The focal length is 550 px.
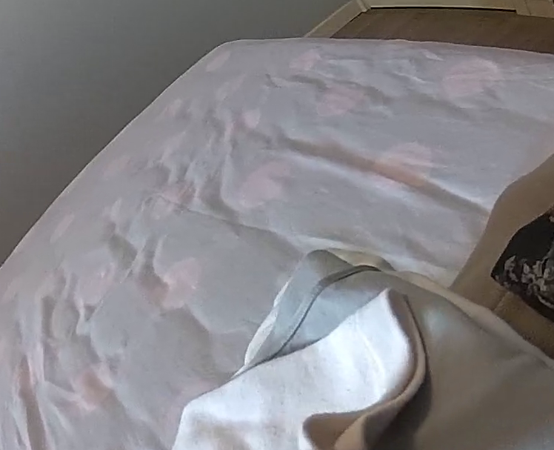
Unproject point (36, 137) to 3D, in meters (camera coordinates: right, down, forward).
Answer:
(-0.848, -0.340, 1.821)

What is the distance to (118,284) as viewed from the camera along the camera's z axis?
2.367 ft

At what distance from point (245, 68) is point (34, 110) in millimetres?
1111

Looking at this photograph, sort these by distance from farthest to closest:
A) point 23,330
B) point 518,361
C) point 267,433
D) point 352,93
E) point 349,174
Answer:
1. point 23,330
2. point 352,93
3. point 349,174
4. point 267,433
5. point 518,361

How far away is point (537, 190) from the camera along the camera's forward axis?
0.34 metres

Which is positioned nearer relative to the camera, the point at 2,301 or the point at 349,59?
the point at 349,59

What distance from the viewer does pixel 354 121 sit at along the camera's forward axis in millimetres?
655

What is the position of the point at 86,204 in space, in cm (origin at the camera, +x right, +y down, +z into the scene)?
(-36.7, -5.1, 102.8)

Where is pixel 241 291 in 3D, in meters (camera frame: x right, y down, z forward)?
(-0.036, 0.066, 0.553)

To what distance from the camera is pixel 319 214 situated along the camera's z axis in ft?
1.86

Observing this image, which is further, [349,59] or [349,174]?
[349,59]

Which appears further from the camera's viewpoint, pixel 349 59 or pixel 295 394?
pixel 349 59

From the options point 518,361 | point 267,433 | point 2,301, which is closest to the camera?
point 518,361

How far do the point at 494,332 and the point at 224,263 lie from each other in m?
0.46

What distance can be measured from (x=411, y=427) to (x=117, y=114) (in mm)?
1961

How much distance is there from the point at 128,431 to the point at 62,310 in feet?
1.08

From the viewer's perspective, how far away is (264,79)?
92.0cm

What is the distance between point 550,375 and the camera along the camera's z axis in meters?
0.14

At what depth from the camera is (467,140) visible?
51.4 centimetres

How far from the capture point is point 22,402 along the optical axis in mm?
680

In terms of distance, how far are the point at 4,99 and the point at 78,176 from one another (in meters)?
0.82

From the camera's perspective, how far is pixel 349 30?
2258 mm

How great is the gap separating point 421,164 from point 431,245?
11.4 cm
